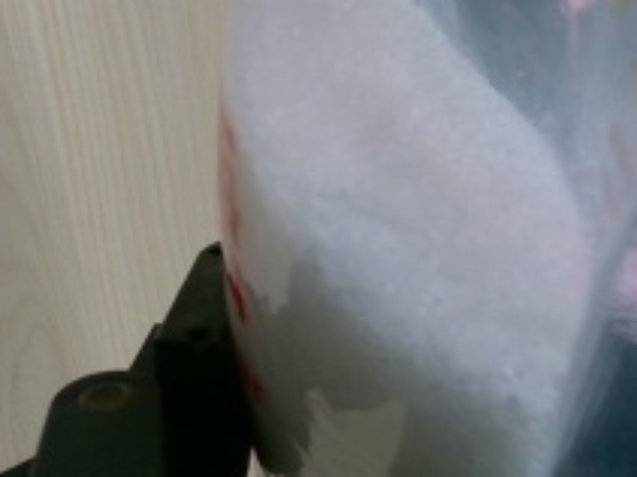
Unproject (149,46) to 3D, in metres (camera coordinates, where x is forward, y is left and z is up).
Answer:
(0.345, 0.088, 0.100)

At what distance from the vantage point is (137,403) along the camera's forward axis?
72mm

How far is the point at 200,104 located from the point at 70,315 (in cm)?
16.4

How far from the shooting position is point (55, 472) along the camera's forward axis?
6.1 centimetres

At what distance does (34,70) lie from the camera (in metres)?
0.27

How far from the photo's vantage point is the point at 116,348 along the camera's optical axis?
11.78 inches

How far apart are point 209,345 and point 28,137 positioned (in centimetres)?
21.5

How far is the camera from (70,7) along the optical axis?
0.29m

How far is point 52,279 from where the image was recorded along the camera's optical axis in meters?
0.27

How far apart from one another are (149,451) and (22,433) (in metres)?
0.21

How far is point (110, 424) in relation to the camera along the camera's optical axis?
0.07 metres

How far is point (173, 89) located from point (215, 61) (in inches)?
2.23

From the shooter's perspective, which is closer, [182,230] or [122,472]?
[122,472]

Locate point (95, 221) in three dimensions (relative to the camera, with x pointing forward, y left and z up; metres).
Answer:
(0.294, 0.099, 0.007)

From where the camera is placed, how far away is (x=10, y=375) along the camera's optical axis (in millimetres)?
243

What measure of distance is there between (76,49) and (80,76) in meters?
0.01

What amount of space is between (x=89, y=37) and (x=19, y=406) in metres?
0.16

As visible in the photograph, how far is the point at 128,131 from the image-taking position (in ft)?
1.05

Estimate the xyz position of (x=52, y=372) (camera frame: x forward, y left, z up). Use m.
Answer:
(0.262, 0.106, -0.054)
